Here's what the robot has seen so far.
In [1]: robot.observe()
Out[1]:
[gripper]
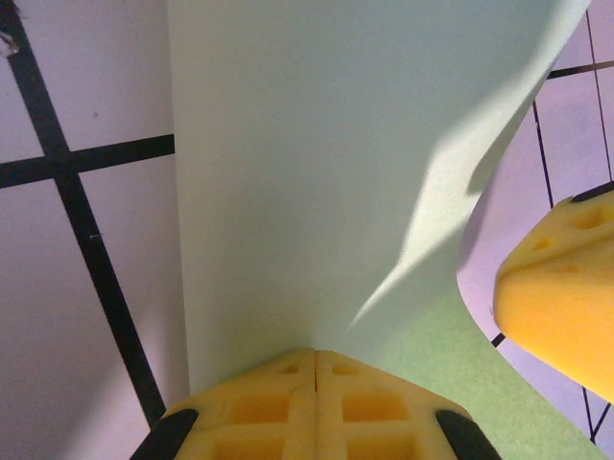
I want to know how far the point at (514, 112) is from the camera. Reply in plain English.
17.3 cm from the camera.
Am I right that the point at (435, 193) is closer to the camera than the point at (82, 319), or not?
Nope
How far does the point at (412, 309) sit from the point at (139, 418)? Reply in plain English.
The distance is about 8.8 cm.
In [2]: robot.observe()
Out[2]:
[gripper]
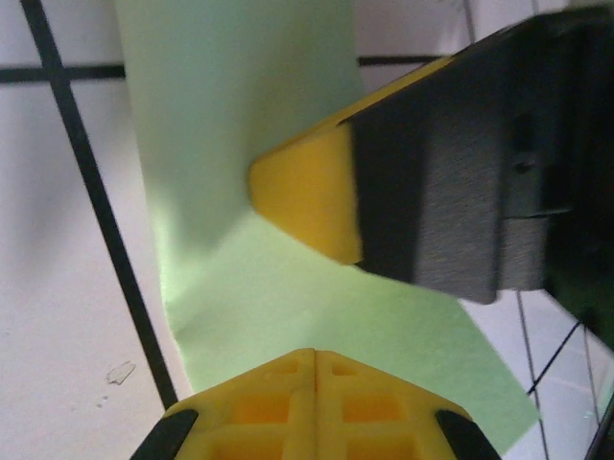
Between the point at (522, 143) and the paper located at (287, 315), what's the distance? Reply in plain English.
Straight line: 8.0 cm.
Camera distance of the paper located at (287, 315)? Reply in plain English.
Depth: 12.1 cm.
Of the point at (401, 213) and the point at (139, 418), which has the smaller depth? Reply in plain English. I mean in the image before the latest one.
That's the point at (139, 418).
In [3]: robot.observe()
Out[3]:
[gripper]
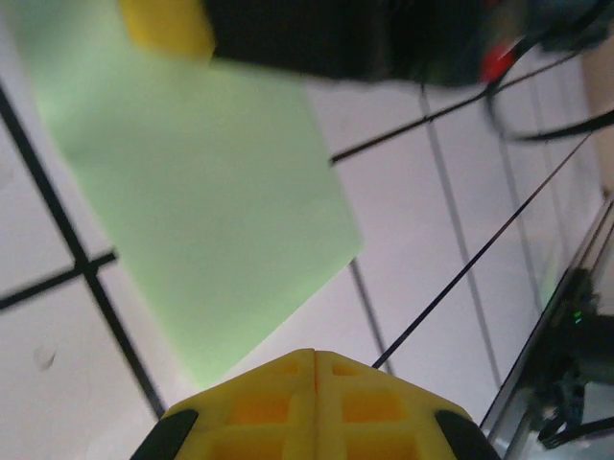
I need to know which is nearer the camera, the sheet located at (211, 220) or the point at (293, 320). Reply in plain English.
That's the sheet located at (211, 220).
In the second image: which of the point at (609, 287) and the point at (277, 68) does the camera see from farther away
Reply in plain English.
The point at (277, 68).
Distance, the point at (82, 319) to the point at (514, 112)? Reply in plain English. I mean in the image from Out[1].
Roughly 18.6 cm.
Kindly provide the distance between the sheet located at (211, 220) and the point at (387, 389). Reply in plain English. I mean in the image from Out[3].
That's roughly 8.5 cm.
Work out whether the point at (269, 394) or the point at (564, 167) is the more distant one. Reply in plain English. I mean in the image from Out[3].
The point at (564, 167), it's more distant.
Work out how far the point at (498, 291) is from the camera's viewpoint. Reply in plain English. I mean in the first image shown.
8.8 cm from the camera.
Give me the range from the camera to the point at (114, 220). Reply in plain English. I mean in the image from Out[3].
About 11.2 cm from the camera.
